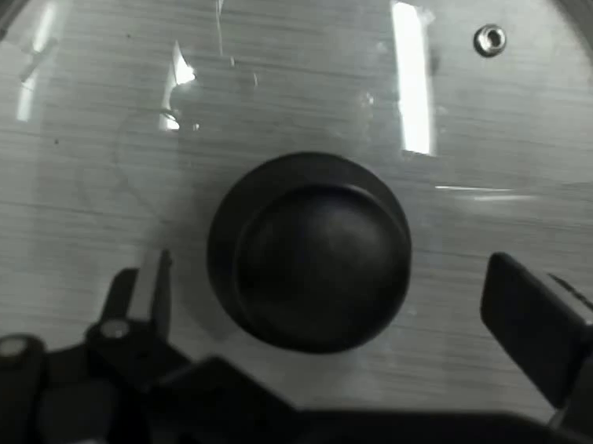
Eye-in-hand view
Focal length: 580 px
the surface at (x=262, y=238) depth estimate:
6 in
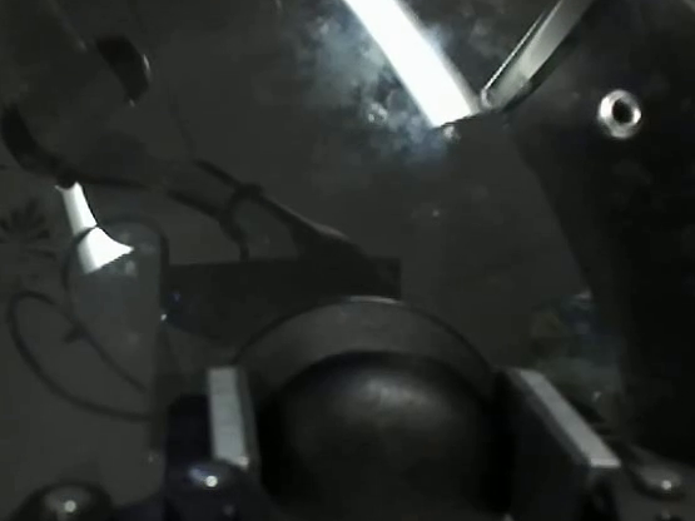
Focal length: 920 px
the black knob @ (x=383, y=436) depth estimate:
6 in
